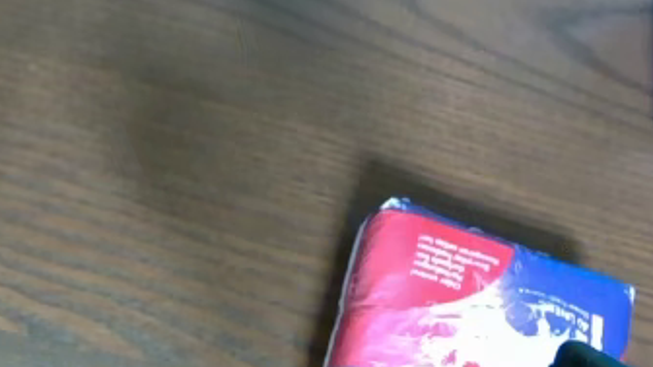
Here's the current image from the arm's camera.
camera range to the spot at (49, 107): 0.322 m
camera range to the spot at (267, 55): 0.365 m
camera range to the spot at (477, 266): 0.303 m
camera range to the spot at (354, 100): 0.374 m
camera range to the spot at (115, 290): 0.311 m
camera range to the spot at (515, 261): 0.310 m
